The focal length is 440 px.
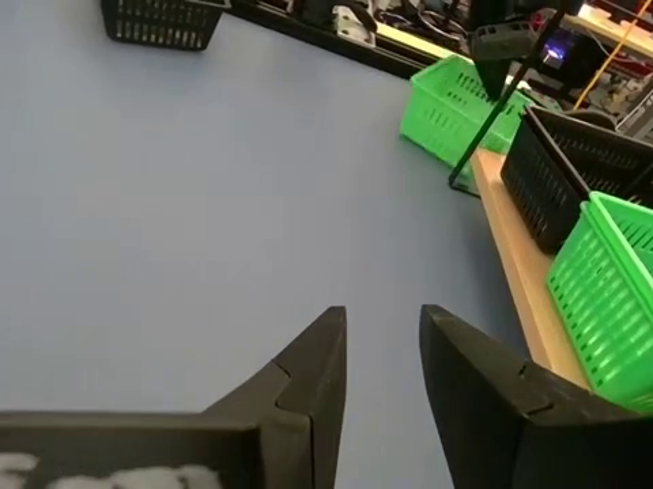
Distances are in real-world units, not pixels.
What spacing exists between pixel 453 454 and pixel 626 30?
2760 mm

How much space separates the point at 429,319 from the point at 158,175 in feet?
0.86

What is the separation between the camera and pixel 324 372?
0.07m

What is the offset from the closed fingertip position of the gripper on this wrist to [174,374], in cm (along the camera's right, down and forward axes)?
(-9.0, 4.6, 11.4)

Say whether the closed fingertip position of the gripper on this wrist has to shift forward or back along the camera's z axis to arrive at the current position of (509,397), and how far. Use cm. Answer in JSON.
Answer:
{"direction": "back", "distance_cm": 4.7}

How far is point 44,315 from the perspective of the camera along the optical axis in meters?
0.22

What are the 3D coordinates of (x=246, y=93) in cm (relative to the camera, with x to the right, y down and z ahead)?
(-7.5, -14.3, 41.9)

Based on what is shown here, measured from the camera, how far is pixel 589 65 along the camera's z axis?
3181mm

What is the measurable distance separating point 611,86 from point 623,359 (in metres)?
3.96

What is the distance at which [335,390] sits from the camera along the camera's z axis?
77 millimetres

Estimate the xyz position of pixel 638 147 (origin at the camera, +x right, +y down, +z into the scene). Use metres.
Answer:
(0.263, -0.082, 0.362)

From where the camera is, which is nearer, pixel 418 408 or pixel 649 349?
pixel 649 349

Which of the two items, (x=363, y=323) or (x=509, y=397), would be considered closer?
(x=509, y=397)

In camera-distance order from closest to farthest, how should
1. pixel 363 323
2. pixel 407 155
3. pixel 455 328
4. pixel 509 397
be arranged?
pixel 509 397
pixel 455 328
pixel 363 323
pixel 407 155

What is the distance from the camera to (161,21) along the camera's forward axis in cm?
39.5

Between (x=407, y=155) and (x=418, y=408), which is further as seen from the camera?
(x=407, y=155)

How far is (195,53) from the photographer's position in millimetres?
434

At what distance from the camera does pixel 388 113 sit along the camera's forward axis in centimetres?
49.1

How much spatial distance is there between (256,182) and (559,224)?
0.22 m

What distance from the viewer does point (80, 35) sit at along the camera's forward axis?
15.31 inches

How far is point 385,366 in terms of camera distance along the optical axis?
26.8cm

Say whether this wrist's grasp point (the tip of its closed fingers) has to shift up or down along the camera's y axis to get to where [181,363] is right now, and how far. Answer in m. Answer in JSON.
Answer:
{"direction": "down", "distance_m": 0.041}

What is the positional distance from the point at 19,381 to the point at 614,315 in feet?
0.93

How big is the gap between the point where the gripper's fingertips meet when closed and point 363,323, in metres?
0.18

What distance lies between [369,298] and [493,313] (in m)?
0.10

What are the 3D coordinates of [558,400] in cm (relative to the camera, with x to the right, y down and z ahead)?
(3.2, 2.2, 6.0)

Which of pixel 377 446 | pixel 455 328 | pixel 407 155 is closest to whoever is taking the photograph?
pixel 455 328
